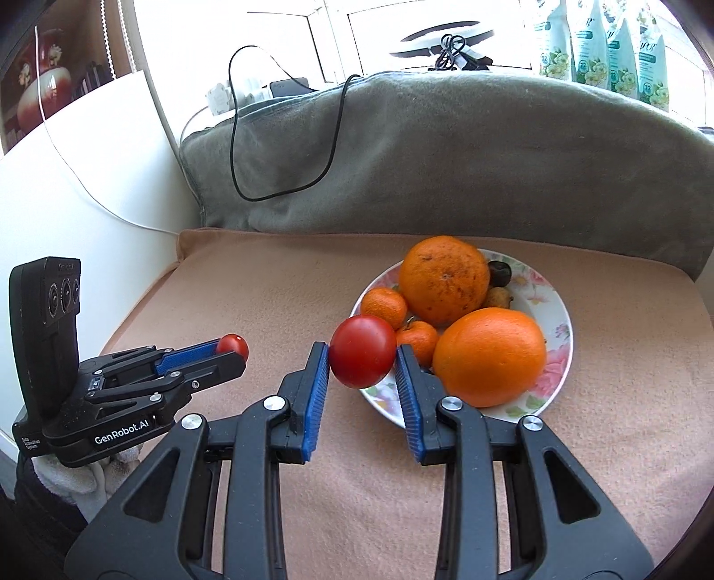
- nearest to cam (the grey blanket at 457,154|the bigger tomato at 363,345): the bigger tomato
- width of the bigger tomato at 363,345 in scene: 0.029m
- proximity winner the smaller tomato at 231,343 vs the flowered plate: the smaller tomato
